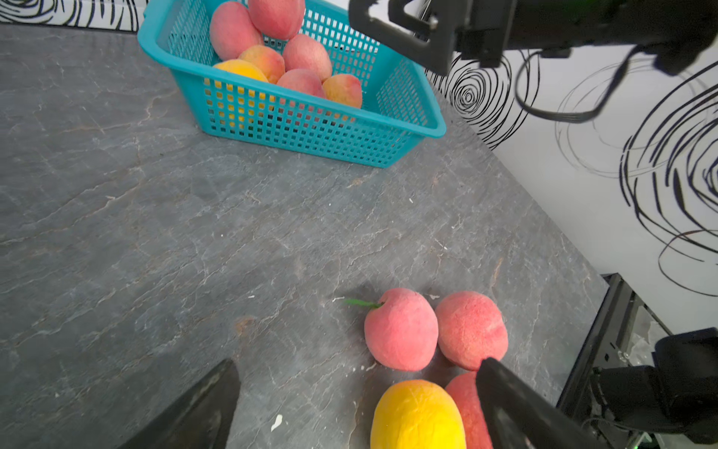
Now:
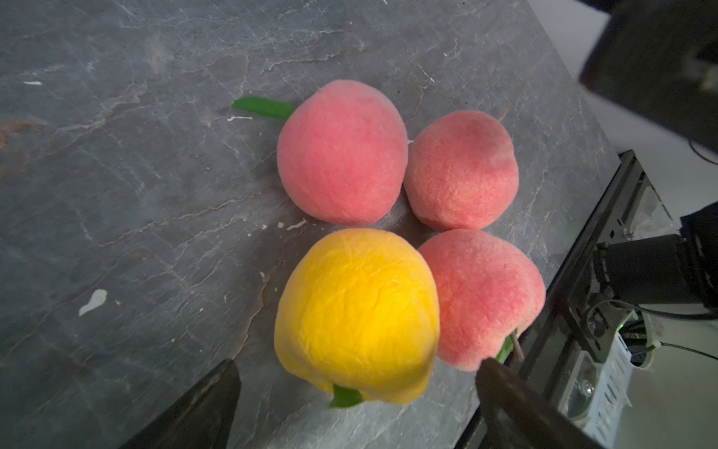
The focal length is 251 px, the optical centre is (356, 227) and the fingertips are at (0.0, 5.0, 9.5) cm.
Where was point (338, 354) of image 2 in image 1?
out of view
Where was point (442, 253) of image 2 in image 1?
[464, 393]
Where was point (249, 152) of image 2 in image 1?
[344, 320]
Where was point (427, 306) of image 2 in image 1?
[458, 432]
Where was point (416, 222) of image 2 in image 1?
[444, 359]
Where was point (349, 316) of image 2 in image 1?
[421, 440]
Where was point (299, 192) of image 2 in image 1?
[381, 355]
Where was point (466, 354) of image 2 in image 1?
out of view
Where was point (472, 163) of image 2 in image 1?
[475, 332]
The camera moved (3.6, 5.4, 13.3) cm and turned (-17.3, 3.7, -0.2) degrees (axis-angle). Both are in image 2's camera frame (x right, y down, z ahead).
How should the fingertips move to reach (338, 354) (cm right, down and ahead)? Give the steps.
In image 1: out of view, so can't triangulate
Estimated depth ≈ 8.4 cm
Right of the camera ≈ -0.6 cm
Down from the camera ≈ 4.0 cm
Offset = (right, down, depth) - fingertips = (-0.6, 4.0, 8.4) - (0.0, 5.0, 9.5) = (-0.6, -1.0, -1.1) cm
Would the fingertips close on that exact spot? maybe
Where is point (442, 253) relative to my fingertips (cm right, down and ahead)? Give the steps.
In image 1: (464, 393)
Lens distortion: small, but non-square pixels can throw off triangulation
Estimated depth ≈ 14.2 cm
Right of the camera = (x - centre x) * depth / focal length = (442 - 356) * 14.2 / 251 = 4.9 cm
Down from the camera = (y - centre y) * depth / focal length = (253 - 227) * 14.2 / 251 = 1.5 cm
Offset = (right, down, depth) - fingertips = (4.9, 1.5, 14.2) - (0.0, 5.0, 9.5) = (4.9, -3.5, 4.7) cm
Would the fingertips close on that exact spot? no
